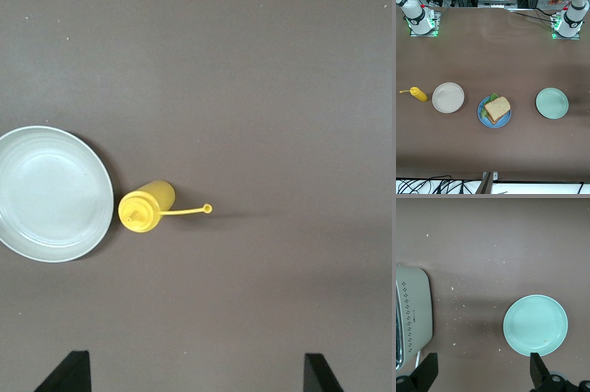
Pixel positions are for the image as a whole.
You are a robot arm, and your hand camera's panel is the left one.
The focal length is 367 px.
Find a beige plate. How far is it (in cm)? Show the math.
Pixel: (44, 193)
Edges: (44, 126), (44, 262)
Apparent size = 262 - 126 = 136 px
True size ≈ 20.0 cm
Distance = focal length × true size / apparent size = 367 × 20.0 / 136 = 54.0 cm
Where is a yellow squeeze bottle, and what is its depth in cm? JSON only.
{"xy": [147, 206], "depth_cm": 39.8}
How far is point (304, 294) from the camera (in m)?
0.582
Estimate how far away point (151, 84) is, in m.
0.510
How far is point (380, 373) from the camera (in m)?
0.617
